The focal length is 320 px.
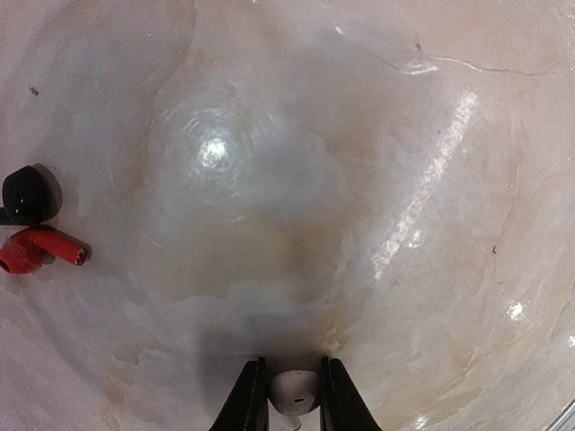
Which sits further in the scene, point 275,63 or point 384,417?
point 384,417

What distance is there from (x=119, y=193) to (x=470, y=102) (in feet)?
0.332

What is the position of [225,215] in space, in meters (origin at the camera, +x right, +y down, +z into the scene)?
(-0.016, 0.000, 0.083)

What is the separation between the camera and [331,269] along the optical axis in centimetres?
8.7

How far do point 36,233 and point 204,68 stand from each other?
0.073m

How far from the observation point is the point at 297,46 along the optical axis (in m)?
0.072

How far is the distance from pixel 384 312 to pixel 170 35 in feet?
0.326

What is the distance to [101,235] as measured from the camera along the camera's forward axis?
0.084 metres

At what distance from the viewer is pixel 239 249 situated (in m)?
0.085

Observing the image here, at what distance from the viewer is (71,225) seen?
0.083 meters

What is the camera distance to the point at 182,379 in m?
0.098

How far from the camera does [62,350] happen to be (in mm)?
97

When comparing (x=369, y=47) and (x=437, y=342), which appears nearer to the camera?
(x=369, y=47)

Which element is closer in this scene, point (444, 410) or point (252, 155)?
point (252, 155)

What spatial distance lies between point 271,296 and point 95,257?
56 millimetres

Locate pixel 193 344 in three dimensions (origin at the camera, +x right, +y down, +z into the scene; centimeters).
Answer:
(-3.1, 4.1, 9.4)

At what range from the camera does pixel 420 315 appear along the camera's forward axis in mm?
91
